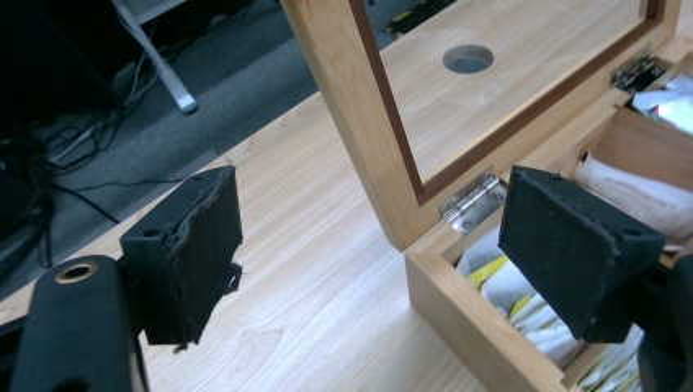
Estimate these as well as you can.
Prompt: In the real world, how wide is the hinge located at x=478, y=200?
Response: 1.8 cm

